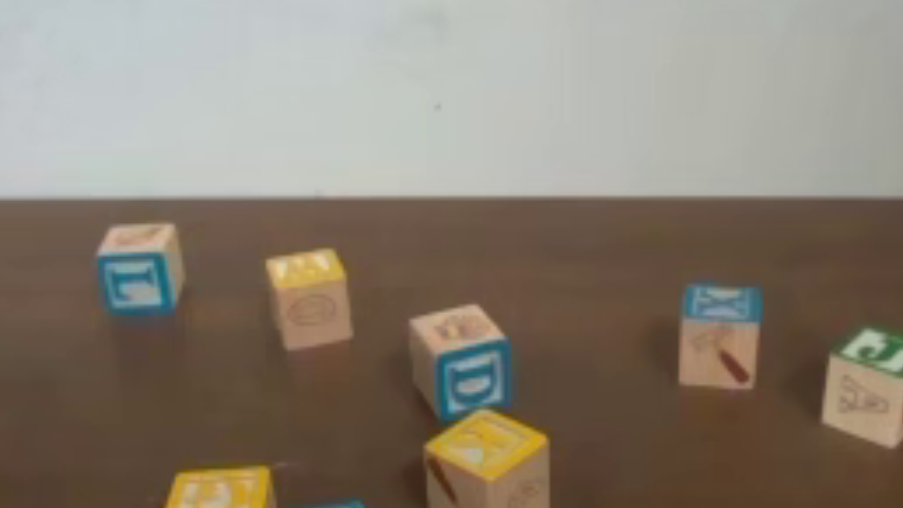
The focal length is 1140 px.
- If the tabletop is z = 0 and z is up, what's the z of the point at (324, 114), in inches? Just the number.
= 1.9
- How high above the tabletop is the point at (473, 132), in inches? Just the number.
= 1.5
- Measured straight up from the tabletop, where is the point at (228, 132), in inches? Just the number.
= 1.5
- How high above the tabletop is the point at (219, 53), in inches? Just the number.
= 3.3
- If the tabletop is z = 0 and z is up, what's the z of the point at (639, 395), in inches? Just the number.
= 0.0
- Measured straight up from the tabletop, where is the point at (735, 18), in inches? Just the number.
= 3.9
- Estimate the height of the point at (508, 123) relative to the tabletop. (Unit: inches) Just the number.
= 1.7
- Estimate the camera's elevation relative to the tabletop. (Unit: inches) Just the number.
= 9.8
